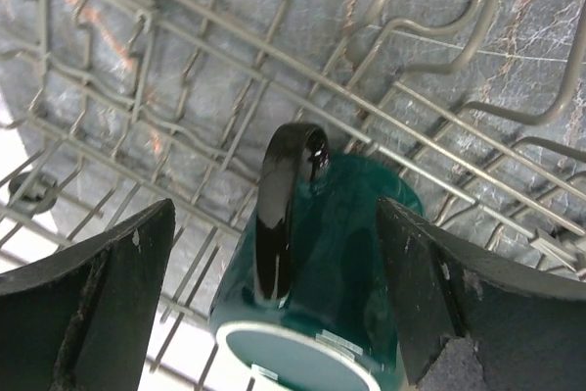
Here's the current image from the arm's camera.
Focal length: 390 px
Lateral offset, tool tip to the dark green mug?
right: 0.4 inches
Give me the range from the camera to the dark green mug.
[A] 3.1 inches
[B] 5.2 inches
B
